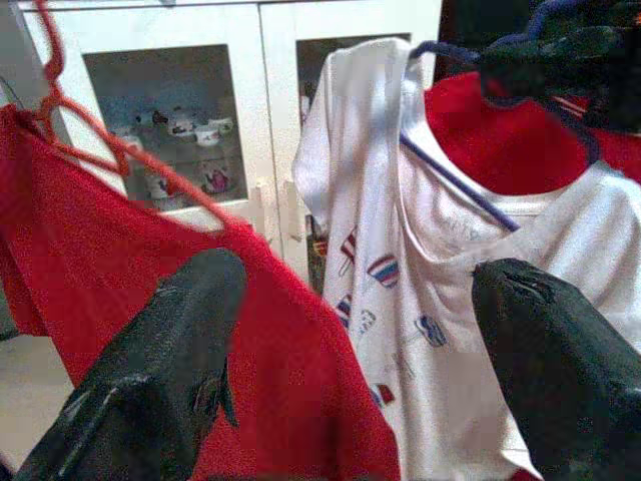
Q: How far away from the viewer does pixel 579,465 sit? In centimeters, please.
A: 6.5 centimeters
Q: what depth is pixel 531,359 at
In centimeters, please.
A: 7.7 centimeters
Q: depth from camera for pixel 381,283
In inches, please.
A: 16.2 inches
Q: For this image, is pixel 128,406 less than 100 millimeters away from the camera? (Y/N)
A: Y
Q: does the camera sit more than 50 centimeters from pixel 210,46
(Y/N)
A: Y
